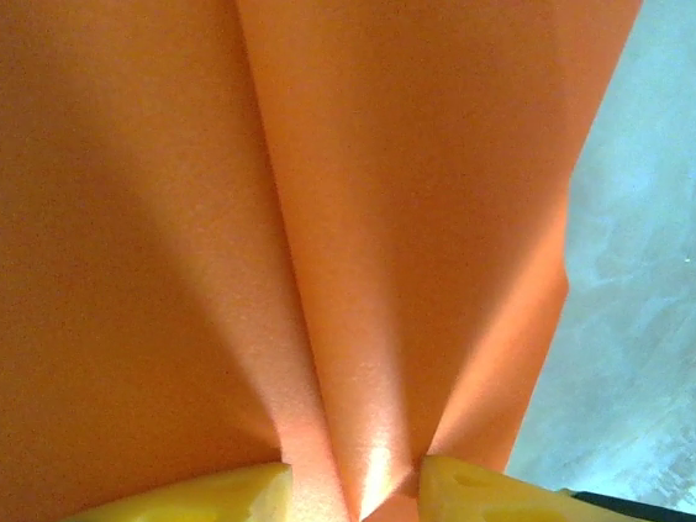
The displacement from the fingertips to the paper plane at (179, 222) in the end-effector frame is 21 mm left, 55 mm up and 12 mm back.
